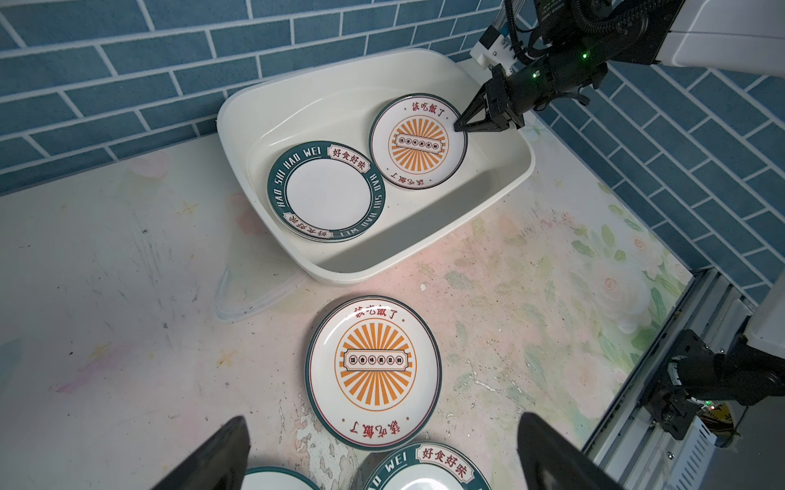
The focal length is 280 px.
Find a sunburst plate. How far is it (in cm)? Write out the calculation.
Location: (418, 141)
Opposite edges: (400, 97), (434, 185)
Span in pixels = √((434 - 400)² + (185 - 97)²) = 94 px
True span ≈ 16.9 cm
Distance from the camera = focal length × true span / span in pixels = 280 × 16.9 / 94 = 50.3 cm
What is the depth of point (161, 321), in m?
0.342
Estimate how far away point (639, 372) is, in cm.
46.3
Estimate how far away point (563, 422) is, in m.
0.399
